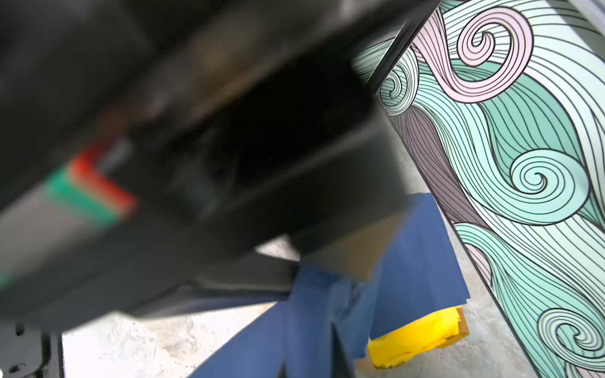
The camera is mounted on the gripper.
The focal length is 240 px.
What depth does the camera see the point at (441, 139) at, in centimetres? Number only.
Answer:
62.9
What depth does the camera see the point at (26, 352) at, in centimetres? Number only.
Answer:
25.4
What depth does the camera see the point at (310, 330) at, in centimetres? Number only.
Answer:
8.2
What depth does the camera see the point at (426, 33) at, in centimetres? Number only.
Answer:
62.0
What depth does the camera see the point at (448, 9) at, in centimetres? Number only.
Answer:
56.7
